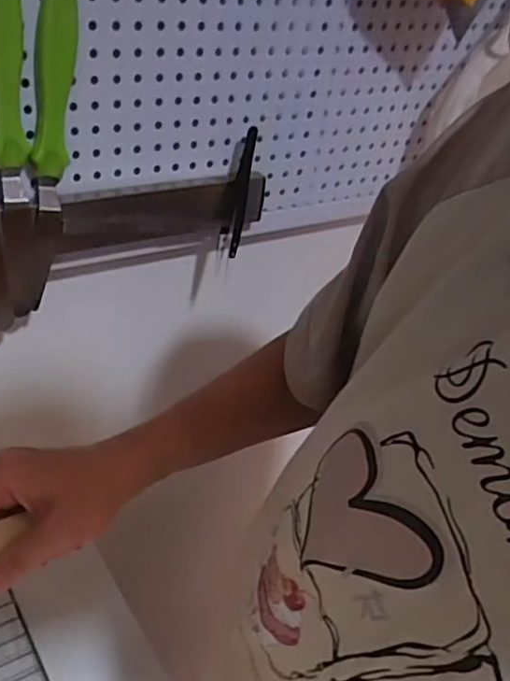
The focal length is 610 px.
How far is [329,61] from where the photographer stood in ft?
1.750

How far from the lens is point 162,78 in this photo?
1.502ft

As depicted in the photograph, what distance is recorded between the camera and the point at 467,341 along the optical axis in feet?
0.799

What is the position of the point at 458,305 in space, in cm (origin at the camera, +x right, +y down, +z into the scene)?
(7.9, -1.2, 25.5)

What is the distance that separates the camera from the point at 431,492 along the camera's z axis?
0.757ft

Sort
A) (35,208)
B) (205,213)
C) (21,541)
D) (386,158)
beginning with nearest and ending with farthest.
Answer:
(21,541), (35,208), (205,213), (386,158)

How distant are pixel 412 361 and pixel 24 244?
0.304 metres

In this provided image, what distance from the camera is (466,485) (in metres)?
0.224

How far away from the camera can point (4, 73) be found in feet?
1.245

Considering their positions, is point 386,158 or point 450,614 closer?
point 450,614

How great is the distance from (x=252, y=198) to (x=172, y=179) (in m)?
0.073

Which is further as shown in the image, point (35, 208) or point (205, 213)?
point (205, 213)

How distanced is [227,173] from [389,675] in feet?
1.338

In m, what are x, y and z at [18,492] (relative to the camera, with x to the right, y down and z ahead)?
(-0.136, 0.088, 0.327)

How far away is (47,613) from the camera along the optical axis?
0.540m

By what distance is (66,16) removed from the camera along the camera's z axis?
15.65 inches

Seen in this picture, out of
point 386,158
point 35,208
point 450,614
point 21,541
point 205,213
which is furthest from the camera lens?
point 386,158

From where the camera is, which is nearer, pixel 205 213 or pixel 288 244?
pixel 205 213

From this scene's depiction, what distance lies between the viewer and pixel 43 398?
56.5 centimetres

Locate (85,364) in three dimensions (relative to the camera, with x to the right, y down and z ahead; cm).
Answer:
(-16.8, 2.6, 58.1)

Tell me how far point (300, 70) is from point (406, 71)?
0.125m

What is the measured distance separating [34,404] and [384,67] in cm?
43.9

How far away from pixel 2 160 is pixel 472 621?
37.5cm
